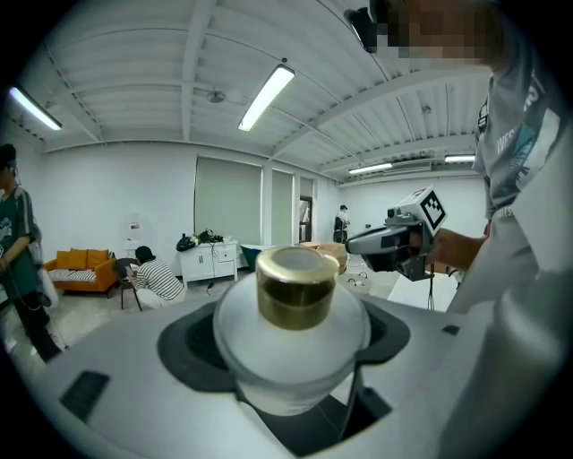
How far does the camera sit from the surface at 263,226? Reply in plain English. Looks like 10.7ft.
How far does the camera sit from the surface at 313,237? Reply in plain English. Looks like 14.7ft.
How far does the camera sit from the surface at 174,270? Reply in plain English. Looks like 7.0ft.
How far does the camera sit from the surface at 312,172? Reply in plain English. Looks like 13.6ft.
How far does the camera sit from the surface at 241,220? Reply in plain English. Looks like 9.9ft.
